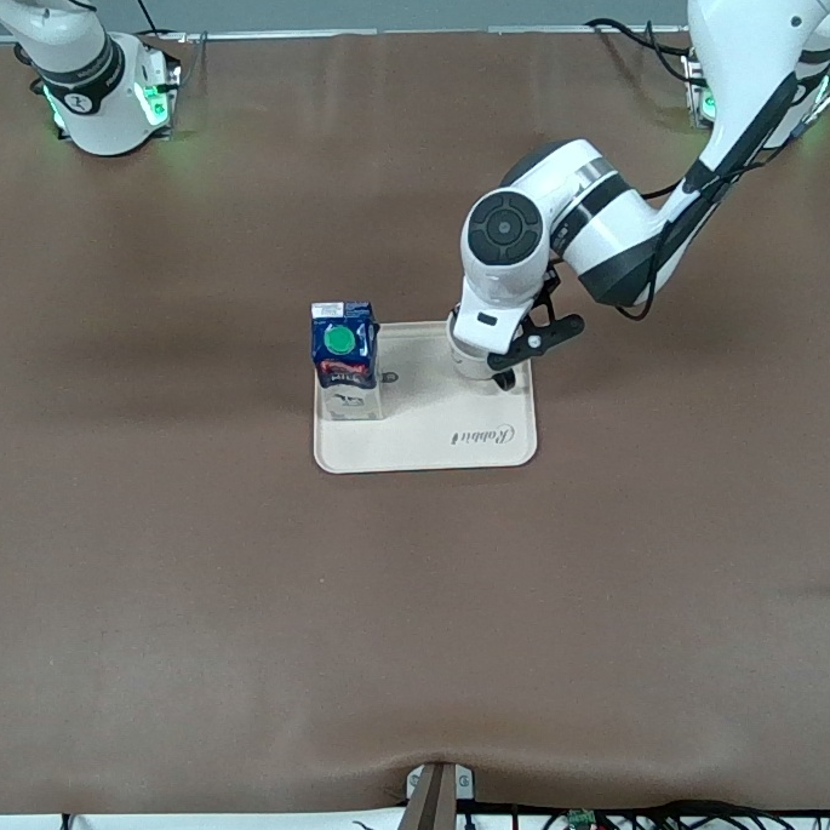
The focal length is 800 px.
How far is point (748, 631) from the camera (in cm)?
100.6
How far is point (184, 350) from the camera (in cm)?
116.5
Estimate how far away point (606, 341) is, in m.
1.151
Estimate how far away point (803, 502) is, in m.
1.065
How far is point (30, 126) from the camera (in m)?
1.300
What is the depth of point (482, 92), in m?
1.304
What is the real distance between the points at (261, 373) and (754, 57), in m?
0.753
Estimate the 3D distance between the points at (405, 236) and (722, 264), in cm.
47.9
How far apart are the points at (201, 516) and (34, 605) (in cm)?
23.7
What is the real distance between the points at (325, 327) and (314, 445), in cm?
23.0
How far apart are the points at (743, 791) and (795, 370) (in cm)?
55.8
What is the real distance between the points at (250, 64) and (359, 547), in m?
0.831
